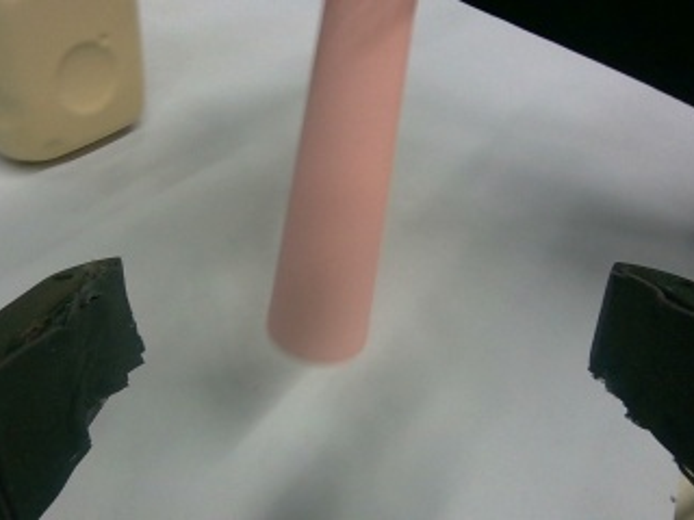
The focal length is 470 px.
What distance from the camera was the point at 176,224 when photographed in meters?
0.222

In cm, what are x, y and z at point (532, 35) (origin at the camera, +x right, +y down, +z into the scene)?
(18.9, -23.0, 49.4)

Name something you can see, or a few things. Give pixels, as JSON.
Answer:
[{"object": "brush handle", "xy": [341, 183]}]

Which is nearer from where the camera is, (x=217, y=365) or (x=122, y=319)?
(x=122, y=319)

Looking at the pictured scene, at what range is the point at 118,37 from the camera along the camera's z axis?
8.34 inches

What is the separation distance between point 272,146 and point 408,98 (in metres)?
0.127

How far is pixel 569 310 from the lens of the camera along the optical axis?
0.804ft

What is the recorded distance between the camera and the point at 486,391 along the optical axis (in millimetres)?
202

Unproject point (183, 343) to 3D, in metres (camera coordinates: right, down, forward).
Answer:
(-0.065, 0.033, 0.182)

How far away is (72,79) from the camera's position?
0.668ft

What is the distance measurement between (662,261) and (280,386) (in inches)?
9.62

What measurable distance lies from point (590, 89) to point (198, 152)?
0.361m

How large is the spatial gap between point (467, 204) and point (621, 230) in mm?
102

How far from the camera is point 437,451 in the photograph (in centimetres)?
17.9

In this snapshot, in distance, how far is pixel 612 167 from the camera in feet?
1.149

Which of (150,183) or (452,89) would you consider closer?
(150,183)

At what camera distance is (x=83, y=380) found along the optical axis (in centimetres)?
7.0

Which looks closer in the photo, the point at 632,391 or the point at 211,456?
the point at 632,391
